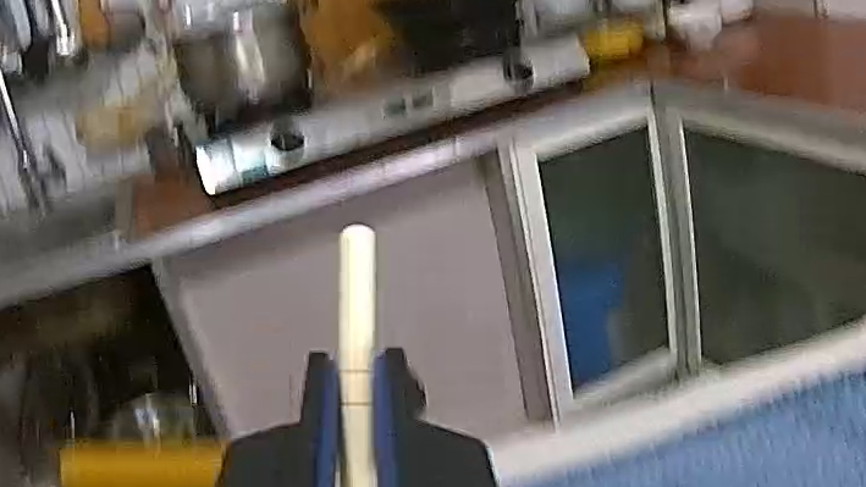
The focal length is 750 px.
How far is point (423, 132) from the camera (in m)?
1.255
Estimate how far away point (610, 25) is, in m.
1.488
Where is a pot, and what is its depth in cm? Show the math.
Location: (242, 54)
Endpoints: (178, 74), (306, 41)
Span in the image = sqrt((306 - 178)**2 + (74 - 41)**2) = 132 px
Real span ~ 23.4 cm
Distance = focal length * real span / span in the image = 750 * 23.4 / 132 = 133.0 cm
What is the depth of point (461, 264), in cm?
132.2
